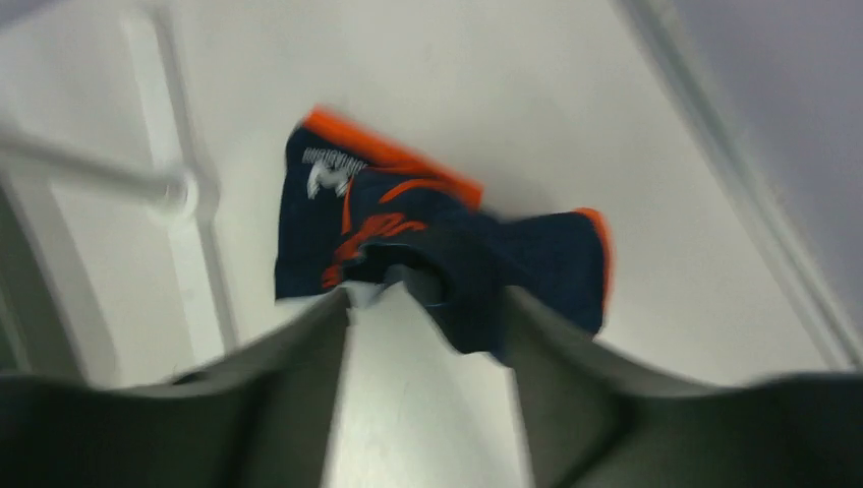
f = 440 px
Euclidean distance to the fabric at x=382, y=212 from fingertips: 21.0 centimetres.
